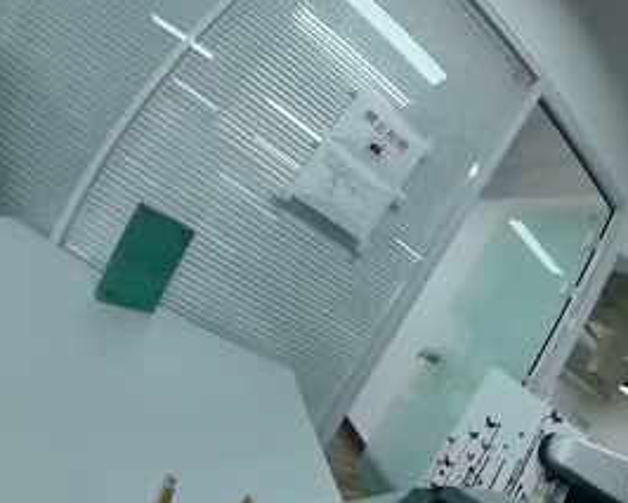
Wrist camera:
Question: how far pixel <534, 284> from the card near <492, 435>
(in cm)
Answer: That's roughly 208.3 cm.

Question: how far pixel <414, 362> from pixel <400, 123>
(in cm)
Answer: That's roughly 178.8 cm.

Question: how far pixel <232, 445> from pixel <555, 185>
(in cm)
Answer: That's roughly 231.7 cm.

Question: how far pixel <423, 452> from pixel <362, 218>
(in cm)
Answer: That's roughly 155.2 cm.

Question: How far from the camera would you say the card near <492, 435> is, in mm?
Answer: 177 mm or so.

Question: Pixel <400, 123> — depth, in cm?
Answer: About 129.3 cm.

